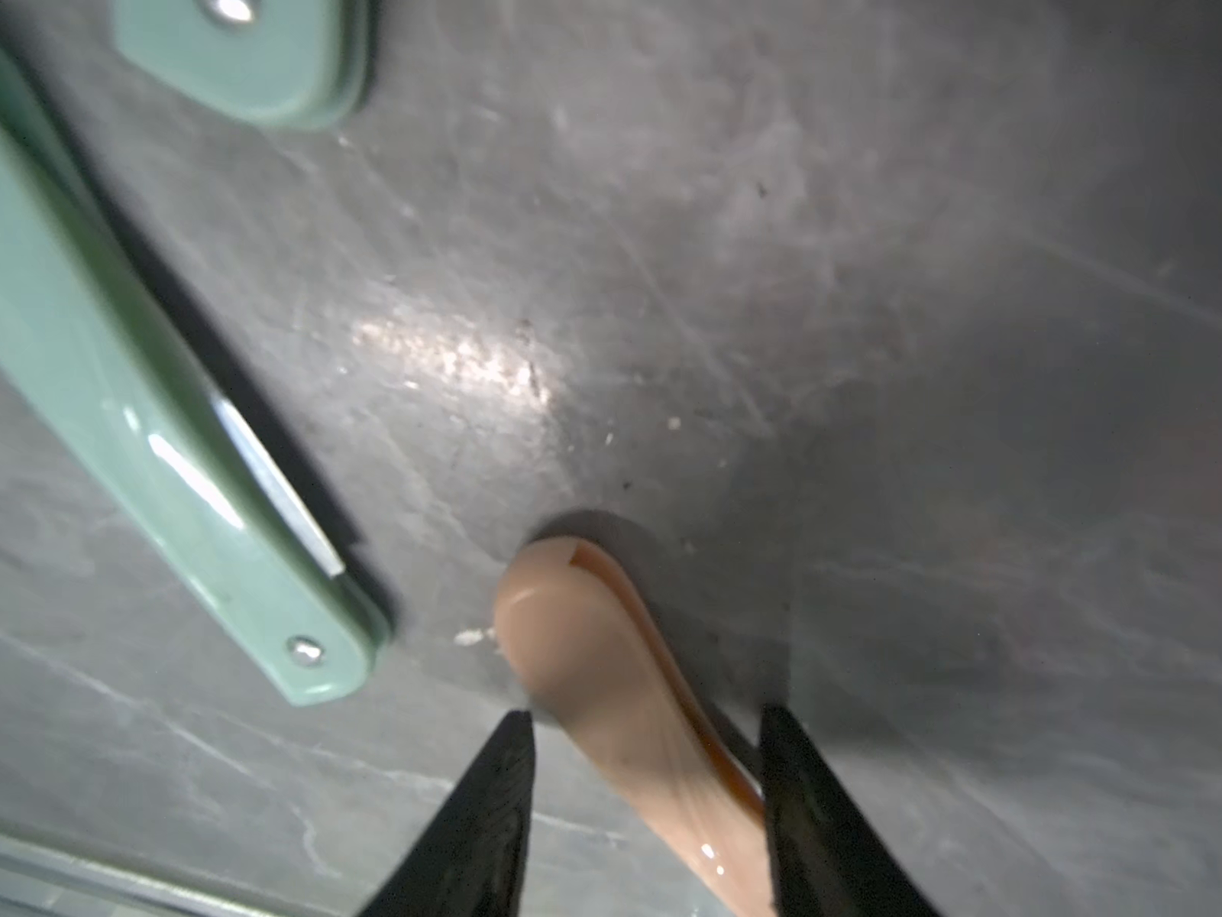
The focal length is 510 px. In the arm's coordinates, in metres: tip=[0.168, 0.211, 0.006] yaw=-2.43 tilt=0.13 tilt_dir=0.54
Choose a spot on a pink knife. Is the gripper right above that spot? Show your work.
Pink knife: at (586, 659)
Going straight down, the gripper lands at: (630, 740)
Gap right in the image ≈ -0.006 m
Gap up in the image ≈ 0.024 m
Image right, in the arm's axes = (cos(yaw), sin(yaw)) = (cos(-2.43), sin(-2.43)) = (-0.757, -0.653)
Image up, in the arm's axes = (-sin(yaw), cos(yaw)) = (0.653, -0.757)
Move = gap right * image right + gap up * image up = -0.006 * (-0.757, -0.653) + 0.024 * (0.653, -0.757) = (0.020, -0.014) m
Goal = tip + move = (0.168, 0.211) + (0.020, -0.014) = (0.188, 0.197) m
Distance to move = sqrt(0.020^2 + (-0.014)^2) = 0.024 m
Lined up (within 0.02 m)? 0.024 >= 0.02, so no
